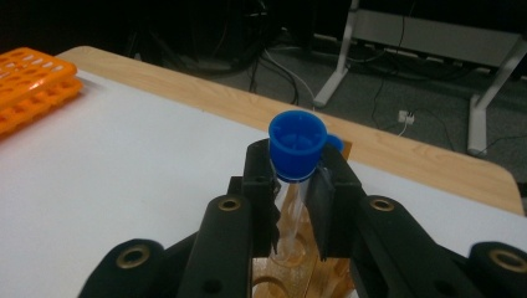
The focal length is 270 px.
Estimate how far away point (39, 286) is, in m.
0.220
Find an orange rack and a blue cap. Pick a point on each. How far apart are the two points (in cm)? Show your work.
Orange rack: pixel (39, 83), depth ≈ 35.2 cm
Blue cap: pixel (297, 129), depth ≈ 8.7 cm
Difference in the image plane ≈ 31.5 cm
Depth difference = 35.2 − 8.7 = 26.5 cm
Distance = √(difference in the image plane² + depth difference²) = √(31.5² + 26.5²) = 41.2 cm
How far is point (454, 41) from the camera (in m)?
1.325
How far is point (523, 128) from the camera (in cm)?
135.5
